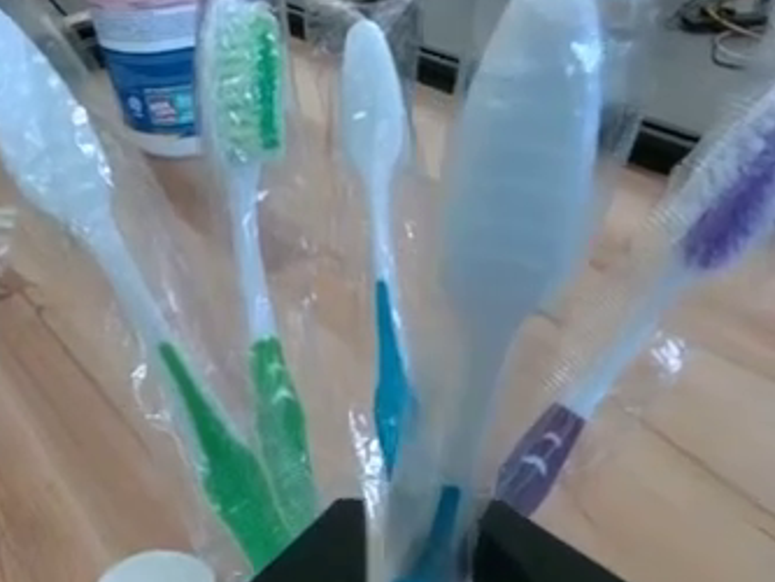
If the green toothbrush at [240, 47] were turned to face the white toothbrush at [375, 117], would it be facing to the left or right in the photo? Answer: right
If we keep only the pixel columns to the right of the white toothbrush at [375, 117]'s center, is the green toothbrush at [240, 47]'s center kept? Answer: no
